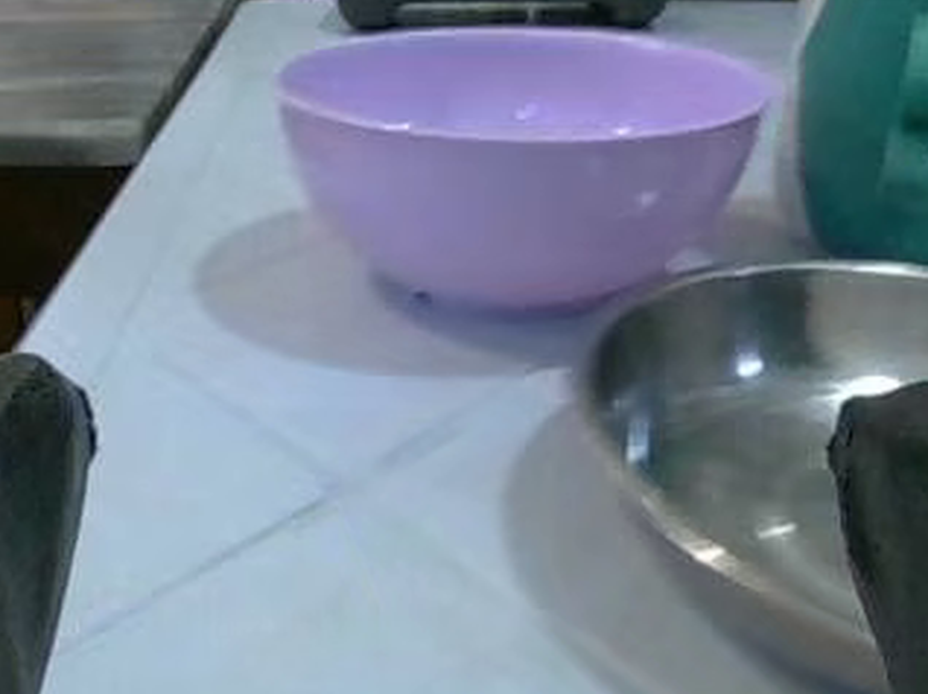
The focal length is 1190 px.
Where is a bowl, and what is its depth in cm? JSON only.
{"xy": [497, 164], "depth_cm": 29.1}
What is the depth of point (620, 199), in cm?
29.5
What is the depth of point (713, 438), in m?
0.279
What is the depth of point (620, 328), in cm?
27.8
